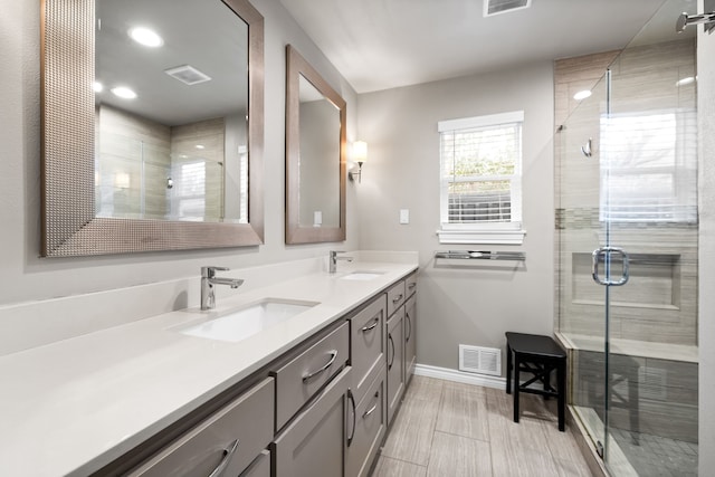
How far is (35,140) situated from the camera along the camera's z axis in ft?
2.57

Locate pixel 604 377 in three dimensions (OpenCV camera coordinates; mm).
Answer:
(1352, 757, 1688)

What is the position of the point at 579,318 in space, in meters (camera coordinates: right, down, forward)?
(1.49, 0.54, 2.07)

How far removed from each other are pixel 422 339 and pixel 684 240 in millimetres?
1783

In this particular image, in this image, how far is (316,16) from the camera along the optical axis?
72.7 inches

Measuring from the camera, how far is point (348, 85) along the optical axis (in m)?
2.65

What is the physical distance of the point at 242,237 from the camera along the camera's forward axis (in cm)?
144

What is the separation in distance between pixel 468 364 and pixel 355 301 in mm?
1759

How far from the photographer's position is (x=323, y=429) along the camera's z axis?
983 mm

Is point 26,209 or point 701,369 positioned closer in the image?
point 26,209

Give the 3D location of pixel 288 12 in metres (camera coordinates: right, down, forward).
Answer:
(-0.40, -1.32, 1.81)

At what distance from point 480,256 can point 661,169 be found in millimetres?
1203

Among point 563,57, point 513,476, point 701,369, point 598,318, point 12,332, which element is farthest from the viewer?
point 563,57

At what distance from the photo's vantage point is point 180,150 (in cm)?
115

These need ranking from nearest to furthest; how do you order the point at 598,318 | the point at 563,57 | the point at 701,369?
1. the point at 701,369
2. the point at 598,318
3. the point at 563,57

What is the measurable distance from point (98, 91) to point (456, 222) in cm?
231

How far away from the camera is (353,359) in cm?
122

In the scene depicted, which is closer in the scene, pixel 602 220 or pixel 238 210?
pixel 238 210

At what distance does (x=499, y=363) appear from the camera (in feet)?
7.94

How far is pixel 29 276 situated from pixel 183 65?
870 millimetres

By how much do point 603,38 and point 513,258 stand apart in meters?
1.57

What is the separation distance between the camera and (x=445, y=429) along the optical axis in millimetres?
1894

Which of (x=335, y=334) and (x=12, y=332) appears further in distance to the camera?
(x=335, y=334)
